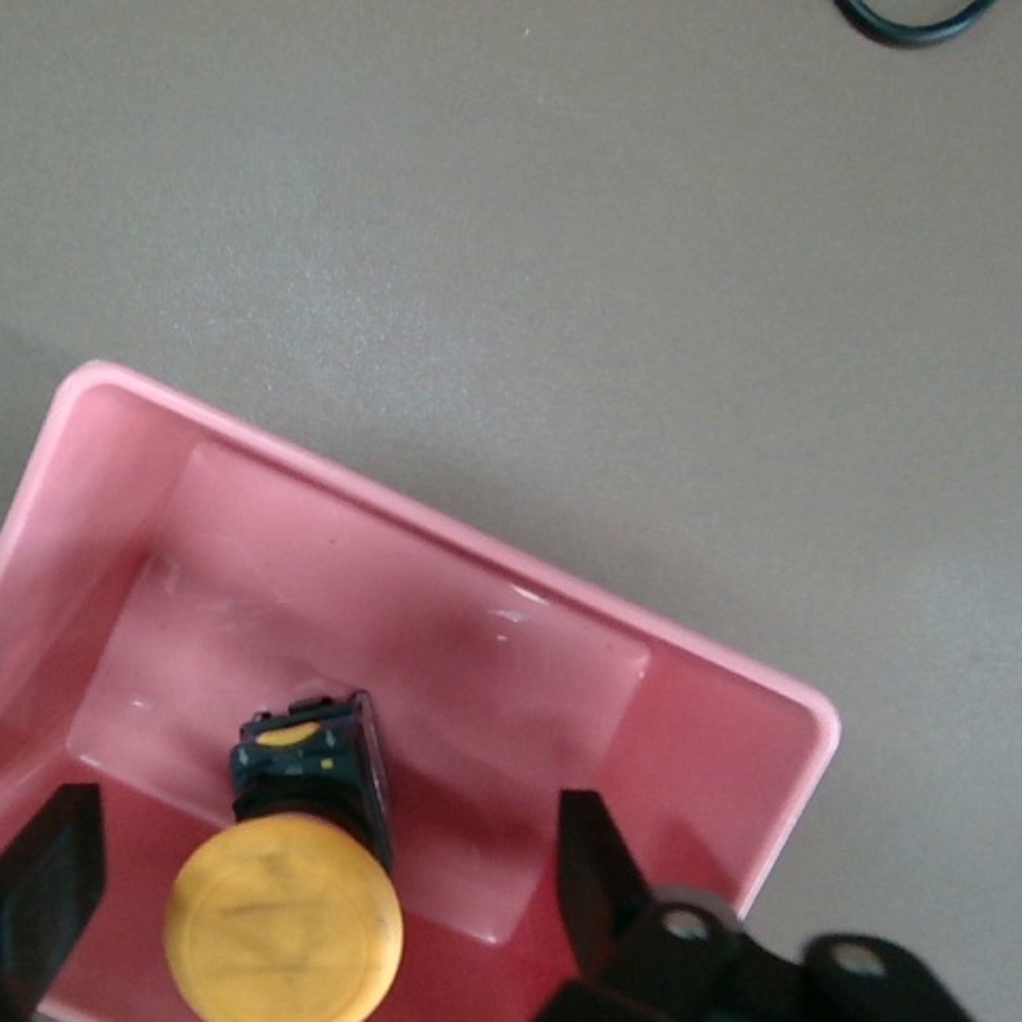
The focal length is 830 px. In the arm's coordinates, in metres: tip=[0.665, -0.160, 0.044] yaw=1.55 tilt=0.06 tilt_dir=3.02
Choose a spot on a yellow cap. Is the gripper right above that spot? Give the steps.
Yellow cap: pixel (286, 914)
Where the gripper would land: (338, 814)
Error right in the picture ≈ -0.007 m
Error up in the picture ≈ -0.002 m
Picture right, in the arm's axes = (cos(yaw), sin(yaw)) = (cos(1.55), sin(1.55)) = (0.021, 1.000)
Picture up, in the arm's axes = (-sin(yaw), cos(yaw)) = (-1.000, 0.021)
Move = error right × picture right + error up × picture up = -0.007 × (0.021, 1.000) + (-0.002) × (-1.000, 0.021) = (0.002, -0.007) m
Goal = tip + move = (0.665, -0.160) + (0.002, -0.007) = (0.667, -0.167) m
Length of the move = √(0.002² + (-0.007)²) = 0.007 m
Lined up (within 0.02 m)? 0.007 < 0.02, so yes
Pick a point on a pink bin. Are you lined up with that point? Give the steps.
Pink bin: pixel (190, 575)
Where the gripper would land: (338, 814)
Error right in the picture ≈ -0.039 m
Error up in the picture ≈ 0.042 m
Picture right, in the arm's axes = (cos(yaw), sin(yaw)) = (cos(1.55), sin(1.55)) = (0.021, 1.000)
Picture up, in the arm's axes = (-sin(yaw), cos(yaw)) = (-1.000, 0.021)
Move = error right × picture right + error up × picture up = -0.039 × (0.021, 1.000) + 0.042 × (-1.000, 0.021) = (-0.043, -0.038) m
Goal = tip + move = (0.665, -0.160) + (-0.043, -0.038) = (0.622, -0.198) m
Length of the move = √((-0.043)² + (-0.038)²) = 0.057 m
Lined up (within 0.02 m)? 0.057 ≥ 0.02, so no
